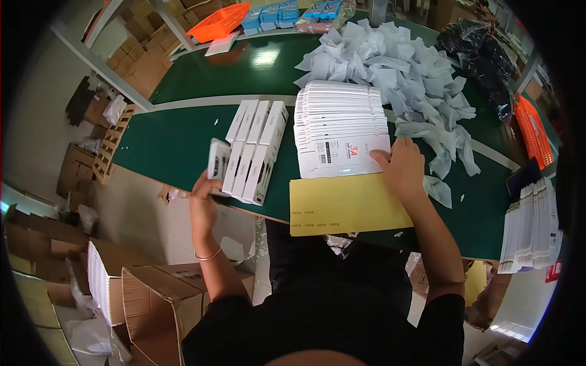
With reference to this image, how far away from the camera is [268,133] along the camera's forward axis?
399 mm

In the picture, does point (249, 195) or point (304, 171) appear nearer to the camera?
point (249, 195)

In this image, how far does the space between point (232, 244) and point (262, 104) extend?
788 mm

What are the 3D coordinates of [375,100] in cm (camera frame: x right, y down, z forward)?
(20.6, -20.0, 35.8)

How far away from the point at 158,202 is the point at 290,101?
1616 millimetres

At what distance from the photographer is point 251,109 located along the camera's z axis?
0.426m

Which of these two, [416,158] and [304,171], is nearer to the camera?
[416,158]

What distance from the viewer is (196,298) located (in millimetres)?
531

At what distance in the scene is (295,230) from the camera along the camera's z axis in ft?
1.264

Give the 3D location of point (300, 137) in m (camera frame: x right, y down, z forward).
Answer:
(0.032, -0.113, 0.413)

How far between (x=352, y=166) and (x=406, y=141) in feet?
0.431

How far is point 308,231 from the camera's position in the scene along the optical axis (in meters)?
0.380

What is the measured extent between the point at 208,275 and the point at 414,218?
1.496ft

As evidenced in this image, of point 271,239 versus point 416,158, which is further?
point 271,239

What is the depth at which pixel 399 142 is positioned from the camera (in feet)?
1.033

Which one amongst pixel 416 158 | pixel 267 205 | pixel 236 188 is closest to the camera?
pixel 416 158

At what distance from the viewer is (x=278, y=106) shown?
0.410m

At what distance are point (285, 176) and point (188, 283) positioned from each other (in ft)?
2.064

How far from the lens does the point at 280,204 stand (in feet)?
1.354

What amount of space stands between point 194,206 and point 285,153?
0.240m

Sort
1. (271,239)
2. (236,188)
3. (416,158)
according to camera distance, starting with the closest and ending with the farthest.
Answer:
1. (416,158)
2. (236,188)
3. (271,239)

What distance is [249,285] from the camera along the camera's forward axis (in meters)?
1.029

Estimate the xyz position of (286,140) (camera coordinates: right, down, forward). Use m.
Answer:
(0.003, -0.113, 0.446)
